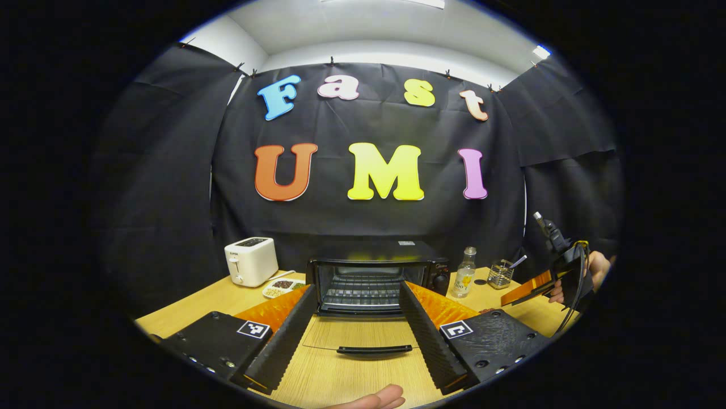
Can you tell how far the surface at (x=504, y=189) is from the camera? Round it. Use a full sentence.
In this image, the depth of the surface at (x=504, y=189) is roughly 71 cm.
At what distance from the camera does the electric oven @ (x=377, y=278) appear? Round it. Use a full sentence.
The electric oven @ (x=377, y=278) is at a depth of 54 cm.
what is distance of the surface at (x=248, y=258) to the camera
Round it. Use a full sentence.
The estimated depth of the surface at (x=248, y=258) from the camera is 46 cm.
Work out how far the surface at (x=300, y=90) is from the camera's viewpoint. Round it. Use a full sentence.
The distance between the lens and the surface at (x=300, y=90) is 75 cm.
Guess how far the surface at (x=306, y=177) is from the lens. Round it. Use a full sentence.
The camera is separated from the surface at (x=306, y=177) by 76 cm.
